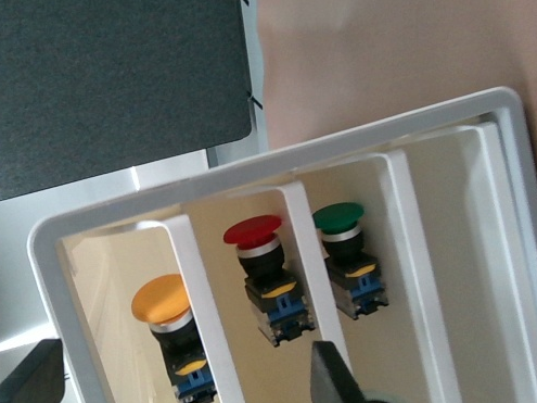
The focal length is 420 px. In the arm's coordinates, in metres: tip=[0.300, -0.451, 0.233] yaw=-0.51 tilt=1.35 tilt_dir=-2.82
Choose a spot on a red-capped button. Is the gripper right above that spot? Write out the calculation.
Red-capped button: at (255, 230)
Where the gripper would land: right of the picture
Gap right in the picture ≈ -0.081 m
Gap up in the picture ≈ -0.049 m
Picture right, in the arm's axes = (cos(yaw), sin(yaw)) = (cos(-0.51), sin(-0.51)) = (0.873, -0.488)
Picture up, in the arm's axes = (-sin(yaw), cos(yaw)) = (0.488, 0.873)
Move = gap right * picture right + gap up * picture up = -0.081 * (0.873, -0.488) + (-0.049) * (0.488, 0.873) = (-0.095, -0.003) m
Goal = tip + move = (0.300, -0.451) + (-0.095, -0.003) = (0.205, -0.454) m
Length of the move = sqrt((-0.095)^2 + (-0.003)^2) = 0.095 m
Lined up (within 0.02 m)? 0.095 >= 0.02, so no
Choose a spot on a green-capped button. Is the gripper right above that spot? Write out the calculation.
Green-capped button: at (339, 215)
Where the gripper would land: right of the picture
Gap right in the picture ≈ -0.088 m
Gap up in the picture ≈ -0.071 m
Picture right, in the arm's axes = (cos(yaw), sin(yaw)) = (cos(-0.51), sin(-0.51)) = (0.873, -0.488)
Picture up, in the arm's axes = (-sin(yaw), cos(yaw)) = (0.488, 0.873)
Move = gap right * picture right + gap up * picture up = -0.088 * (0.873, -0.488) + (-0.071) * (0.488, 0.873) = (-0.111, -0.019) m
Goal = tip + move = (0.300, -0.451) + (-0.111, -0.019) = (0.189, -0.470) m
Length of the move = sqrt((-0.111)^2 + (-0.019)^2) = 0.113 m
Lined up (within 0.02 m)? 0.113 >= 0.02, so no
